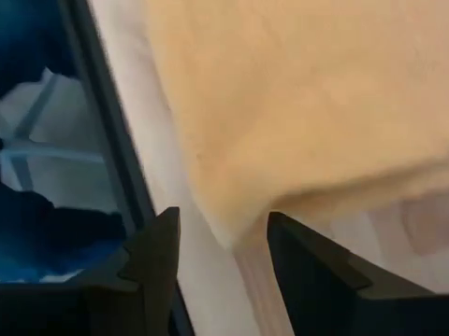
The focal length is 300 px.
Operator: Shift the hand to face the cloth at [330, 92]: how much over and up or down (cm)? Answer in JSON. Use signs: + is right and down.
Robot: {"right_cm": 5.0, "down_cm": -4.0}
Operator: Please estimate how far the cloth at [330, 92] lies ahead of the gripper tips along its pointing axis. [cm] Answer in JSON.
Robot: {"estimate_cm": 4.7}
